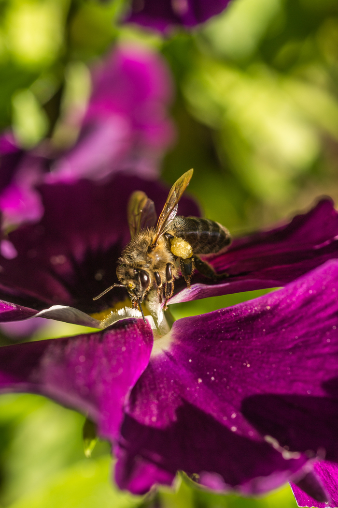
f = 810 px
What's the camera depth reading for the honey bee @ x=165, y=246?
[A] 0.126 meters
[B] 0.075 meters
B
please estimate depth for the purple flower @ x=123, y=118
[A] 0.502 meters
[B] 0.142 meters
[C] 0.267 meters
B
